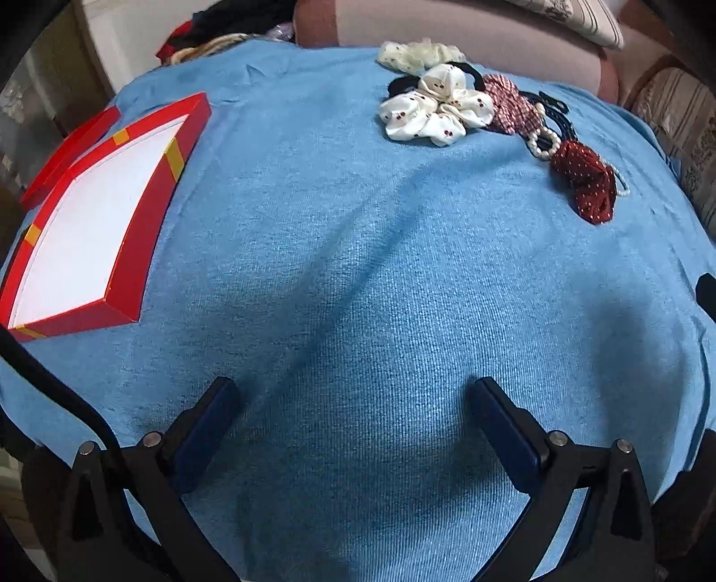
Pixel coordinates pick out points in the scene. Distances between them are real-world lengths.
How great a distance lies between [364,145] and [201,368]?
0.596 feet

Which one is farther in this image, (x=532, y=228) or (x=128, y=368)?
(x=532, y=228)

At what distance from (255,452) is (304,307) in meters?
0.068

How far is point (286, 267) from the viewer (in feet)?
0.441

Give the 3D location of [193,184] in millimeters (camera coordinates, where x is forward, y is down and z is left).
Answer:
(173, -89, 126)

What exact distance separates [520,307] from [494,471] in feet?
0.264

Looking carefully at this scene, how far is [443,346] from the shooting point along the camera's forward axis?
11.5cm

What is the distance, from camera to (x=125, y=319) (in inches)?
4.50

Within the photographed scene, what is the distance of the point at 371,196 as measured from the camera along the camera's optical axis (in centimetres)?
15.5

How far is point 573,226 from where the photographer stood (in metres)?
0.150

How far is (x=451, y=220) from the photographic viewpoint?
0.148 meters

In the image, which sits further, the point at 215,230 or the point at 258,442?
the point at 215,230

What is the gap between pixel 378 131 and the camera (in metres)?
0.192

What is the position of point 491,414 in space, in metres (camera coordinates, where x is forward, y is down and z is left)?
(0.086, 0.042, -0.050)

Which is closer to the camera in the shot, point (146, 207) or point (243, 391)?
point (243, 391)

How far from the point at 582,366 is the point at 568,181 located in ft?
0.538

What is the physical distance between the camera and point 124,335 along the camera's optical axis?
0.118m

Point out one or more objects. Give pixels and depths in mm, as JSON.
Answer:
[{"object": "red tray", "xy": [152, 216], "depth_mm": 140}, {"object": "blue-covered worktop", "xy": [358, 268], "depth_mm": 129}]
